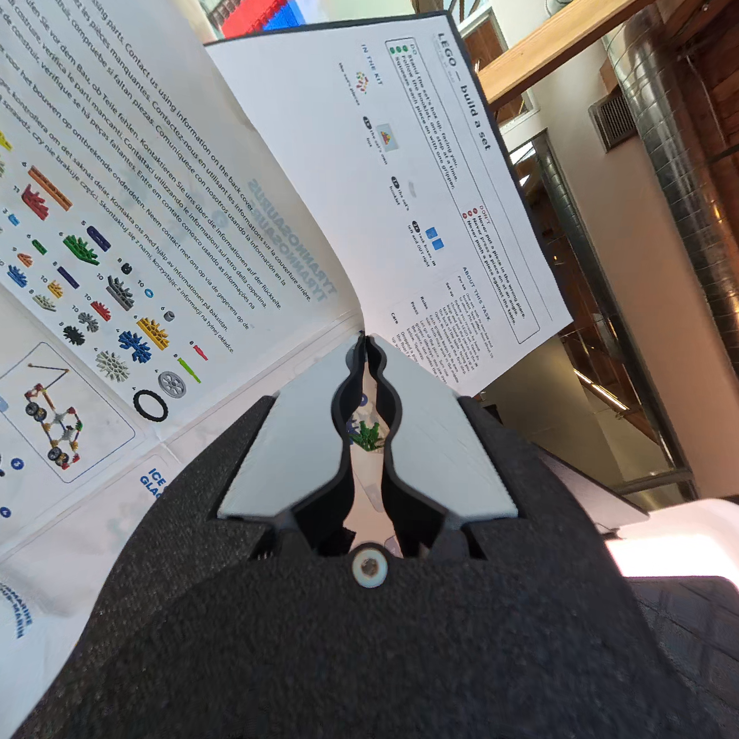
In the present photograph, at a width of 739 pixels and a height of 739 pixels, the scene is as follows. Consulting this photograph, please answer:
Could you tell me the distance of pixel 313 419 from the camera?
88 mm

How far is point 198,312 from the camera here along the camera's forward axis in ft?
0.532

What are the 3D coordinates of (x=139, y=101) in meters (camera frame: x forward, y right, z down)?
(0.144, -0.107, -0.124)

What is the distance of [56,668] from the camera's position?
0.192 meters

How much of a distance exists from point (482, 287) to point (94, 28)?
0.261 metres

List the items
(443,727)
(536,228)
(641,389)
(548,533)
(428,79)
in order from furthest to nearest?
(641,389), (536,228), (428,79), (548,533), (443,727)

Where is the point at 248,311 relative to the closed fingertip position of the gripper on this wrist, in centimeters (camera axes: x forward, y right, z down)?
(1.1, -6.4, -1.6)

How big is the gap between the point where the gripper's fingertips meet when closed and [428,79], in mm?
240

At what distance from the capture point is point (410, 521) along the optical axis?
7.2 centimetres

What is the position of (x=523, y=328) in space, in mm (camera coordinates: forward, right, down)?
(273, 136, -36)

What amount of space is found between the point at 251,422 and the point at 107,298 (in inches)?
5.31

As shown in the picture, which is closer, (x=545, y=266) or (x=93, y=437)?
(x=93, y=437)

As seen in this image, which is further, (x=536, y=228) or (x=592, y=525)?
(x=536, y=228)

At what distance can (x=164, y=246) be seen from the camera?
0.156 meters

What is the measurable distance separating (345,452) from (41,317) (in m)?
0.188

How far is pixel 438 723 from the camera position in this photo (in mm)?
38

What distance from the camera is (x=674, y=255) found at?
277.1 centimetres

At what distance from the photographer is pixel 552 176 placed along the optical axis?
306.7cm

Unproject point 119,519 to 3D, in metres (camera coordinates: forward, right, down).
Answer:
(0.180, -0.145, 0.087)

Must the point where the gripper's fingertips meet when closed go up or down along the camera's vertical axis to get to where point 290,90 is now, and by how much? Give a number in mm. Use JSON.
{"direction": "up", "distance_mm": 168}

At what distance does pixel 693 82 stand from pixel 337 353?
4176 mm

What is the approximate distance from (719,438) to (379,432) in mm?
4433

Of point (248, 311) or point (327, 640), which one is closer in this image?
point (327, 640)

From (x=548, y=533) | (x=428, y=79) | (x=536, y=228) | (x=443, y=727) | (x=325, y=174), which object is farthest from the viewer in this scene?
(x=536, y=228)

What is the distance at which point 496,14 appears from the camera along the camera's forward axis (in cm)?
260.1

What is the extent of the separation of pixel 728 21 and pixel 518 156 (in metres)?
1.451

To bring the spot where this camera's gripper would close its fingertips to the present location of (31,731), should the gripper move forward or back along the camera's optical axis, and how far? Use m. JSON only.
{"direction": "back", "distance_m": 0.113}
